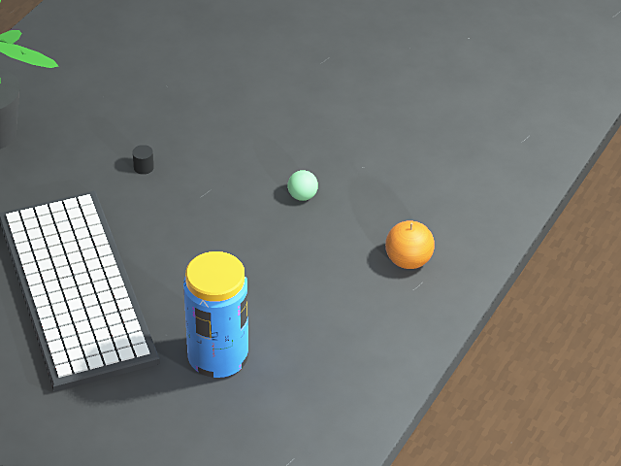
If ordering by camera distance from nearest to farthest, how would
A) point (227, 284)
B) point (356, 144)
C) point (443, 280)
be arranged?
point (227, 284) → point (443, 280) → point (356, 144)

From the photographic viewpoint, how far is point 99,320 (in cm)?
201.1

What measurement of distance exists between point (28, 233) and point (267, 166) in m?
0.34

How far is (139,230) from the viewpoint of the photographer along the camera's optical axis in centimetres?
214.1

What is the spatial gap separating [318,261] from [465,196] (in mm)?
228

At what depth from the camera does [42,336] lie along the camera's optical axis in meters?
2.00

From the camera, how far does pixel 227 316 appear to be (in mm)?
1892

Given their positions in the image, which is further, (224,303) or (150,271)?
(150,271)

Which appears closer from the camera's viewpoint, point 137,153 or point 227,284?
point 227,284

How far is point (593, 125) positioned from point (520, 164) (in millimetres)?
134

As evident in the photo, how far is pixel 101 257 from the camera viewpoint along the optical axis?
208.3cm

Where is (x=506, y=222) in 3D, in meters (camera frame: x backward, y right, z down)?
(-2.161, 0.255, -0.013)

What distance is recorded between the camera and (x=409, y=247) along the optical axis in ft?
6.76

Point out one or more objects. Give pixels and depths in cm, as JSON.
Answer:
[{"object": "ball", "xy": [303, 185], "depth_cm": 215.4}, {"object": "jar", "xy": [216, 314], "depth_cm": 188.5}]

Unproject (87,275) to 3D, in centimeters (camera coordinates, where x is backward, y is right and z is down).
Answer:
(-206.3, -27.7, 5.3)

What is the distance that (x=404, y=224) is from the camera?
2.08 meters

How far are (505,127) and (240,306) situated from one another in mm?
572

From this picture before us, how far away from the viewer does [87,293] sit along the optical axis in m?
2.04
